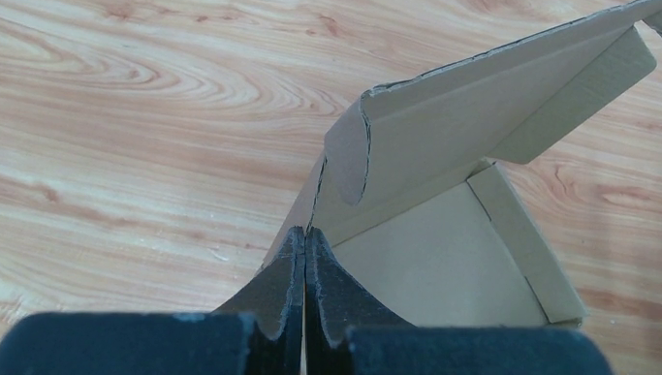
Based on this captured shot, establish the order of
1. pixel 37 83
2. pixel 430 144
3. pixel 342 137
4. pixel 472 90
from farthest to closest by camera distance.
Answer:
pixel 37 83 > pixel 430 144 > pixel 472 90 > pixel 342 137

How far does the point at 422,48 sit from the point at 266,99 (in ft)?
0.508

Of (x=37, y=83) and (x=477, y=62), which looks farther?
(x=37, y=83)

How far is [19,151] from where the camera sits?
0.298 metres

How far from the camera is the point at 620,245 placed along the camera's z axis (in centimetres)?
36.5

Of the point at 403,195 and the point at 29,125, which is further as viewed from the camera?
the point at 29,125

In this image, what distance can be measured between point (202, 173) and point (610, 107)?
0.381 metres

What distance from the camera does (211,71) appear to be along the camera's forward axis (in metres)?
0.346

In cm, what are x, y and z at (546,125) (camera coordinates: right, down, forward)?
(14.0, -4.0, 27.9)

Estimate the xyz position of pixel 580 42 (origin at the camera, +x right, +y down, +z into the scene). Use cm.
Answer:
(11.1, -6.5, 19.2)

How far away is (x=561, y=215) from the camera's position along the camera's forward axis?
364 millimetres

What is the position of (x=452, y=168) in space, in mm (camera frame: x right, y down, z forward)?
(79, -13, 281)

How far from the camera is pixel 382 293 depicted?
30.3 cm

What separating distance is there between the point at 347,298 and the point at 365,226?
8.25 inches

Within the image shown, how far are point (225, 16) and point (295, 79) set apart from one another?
8.6cm

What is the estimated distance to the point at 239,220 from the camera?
31.3cm

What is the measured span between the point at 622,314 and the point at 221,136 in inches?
13.87

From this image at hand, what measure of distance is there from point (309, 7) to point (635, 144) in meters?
0.328

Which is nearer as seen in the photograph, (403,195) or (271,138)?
(403,195)

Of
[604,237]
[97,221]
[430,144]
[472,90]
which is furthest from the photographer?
[604,237]

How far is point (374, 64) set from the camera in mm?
377

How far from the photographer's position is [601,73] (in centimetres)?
23.9

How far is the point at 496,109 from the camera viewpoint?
21.3 cm
